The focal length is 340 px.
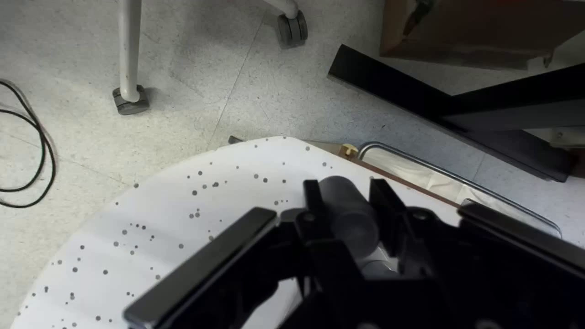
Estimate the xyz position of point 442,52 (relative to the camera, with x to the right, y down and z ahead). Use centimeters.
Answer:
(31.0, -23.0, 68.9)

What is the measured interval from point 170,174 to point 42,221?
77.0cm

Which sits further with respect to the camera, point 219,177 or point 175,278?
point 219,177

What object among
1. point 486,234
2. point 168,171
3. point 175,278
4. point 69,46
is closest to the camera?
point 175,278

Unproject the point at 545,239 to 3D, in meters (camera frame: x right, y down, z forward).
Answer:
(0.079, 0.024, 0.105)

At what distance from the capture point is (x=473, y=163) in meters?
0.805

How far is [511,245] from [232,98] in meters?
0.719

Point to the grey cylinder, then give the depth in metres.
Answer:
[350, 219], 0.143 metres

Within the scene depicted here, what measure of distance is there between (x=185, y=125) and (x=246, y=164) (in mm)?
605

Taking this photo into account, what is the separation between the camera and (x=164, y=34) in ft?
2.480

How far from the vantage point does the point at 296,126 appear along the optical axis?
0.782 metres

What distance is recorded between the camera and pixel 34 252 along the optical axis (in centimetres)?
78.9

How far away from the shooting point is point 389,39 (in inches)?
27.95

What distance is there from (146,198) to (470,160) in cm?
78.6

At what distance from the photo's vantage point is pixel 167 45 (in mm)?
758

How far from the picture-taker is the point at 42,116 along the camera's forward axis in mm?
762

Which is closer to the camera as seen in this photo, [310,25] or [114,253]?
[114,253]

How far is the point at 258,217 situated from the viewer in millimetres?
124
